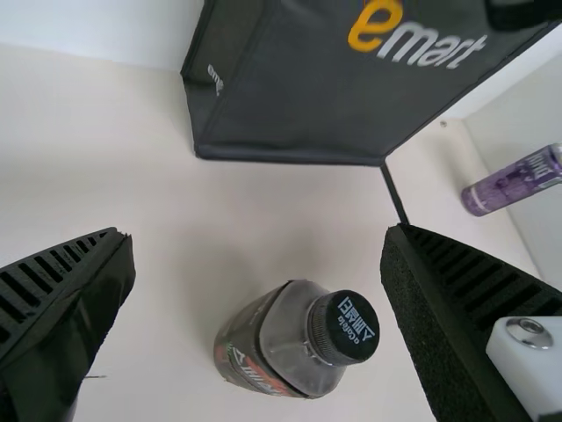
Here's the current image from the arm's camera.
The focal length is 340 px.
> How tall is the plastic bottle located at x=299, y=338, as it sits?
166 mm
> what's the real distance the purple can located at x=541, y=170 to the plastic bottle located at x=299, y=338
470 mm
